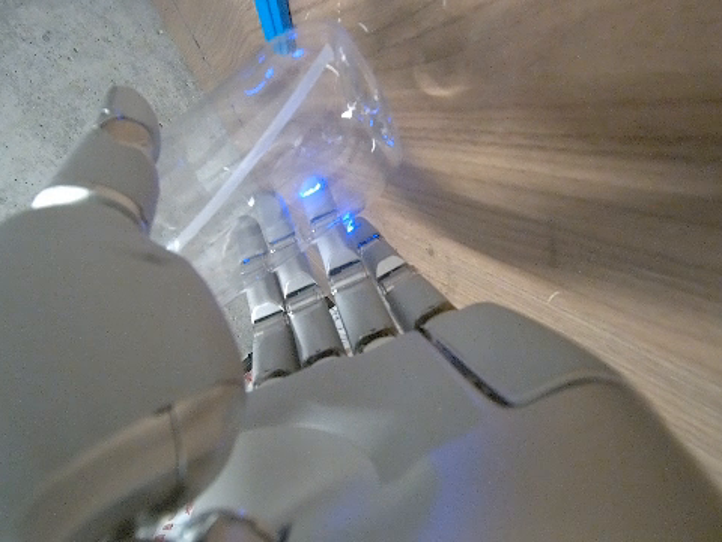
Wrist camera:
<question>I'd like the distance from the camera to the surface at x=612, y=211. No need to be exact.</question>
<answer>I'd estimate 12 centimeters.</answer>
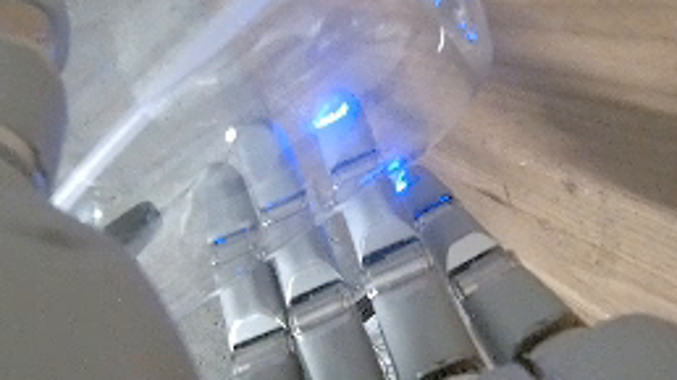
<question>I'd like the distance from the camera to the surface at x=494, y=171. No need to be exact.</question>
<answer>I'd estimate 28 centimeters.</answer>
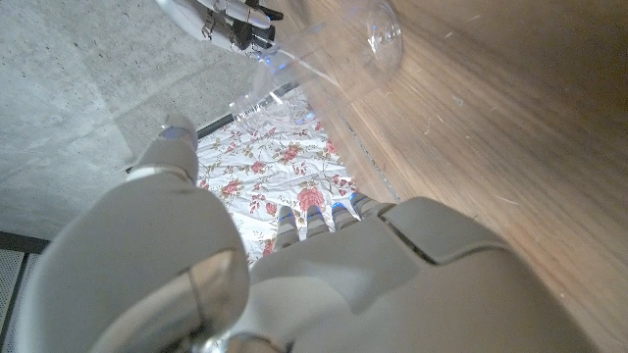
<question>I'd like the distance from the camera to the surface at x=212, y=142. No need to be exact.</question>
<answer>I'd estimate 93 centimeters.</answer>
